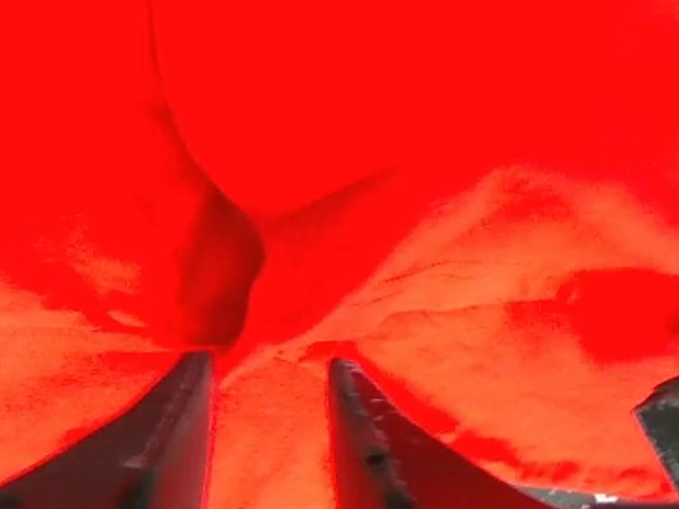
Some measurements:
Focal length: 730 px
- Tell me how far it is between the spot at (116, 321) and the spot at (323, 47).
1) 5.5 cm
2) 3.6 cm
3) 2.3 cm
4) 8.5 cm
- 4
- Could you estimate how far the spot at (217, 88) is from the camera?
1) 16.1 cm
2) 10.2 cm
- 1
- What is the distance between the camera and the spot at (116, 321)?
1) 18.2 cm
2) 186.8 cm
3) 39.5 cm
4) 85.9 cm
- 1
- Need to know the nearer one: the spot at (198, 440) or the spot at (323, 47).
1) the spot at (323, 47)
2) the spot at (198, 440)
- 2
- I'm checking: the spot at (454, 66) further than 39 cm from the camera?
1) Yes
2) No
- 2
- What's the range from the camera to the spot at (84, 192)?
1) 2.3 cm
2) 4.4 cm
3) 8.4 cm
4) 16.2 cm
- 4
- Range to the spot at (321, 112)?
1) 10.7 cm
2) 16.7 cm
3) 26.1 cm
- 2
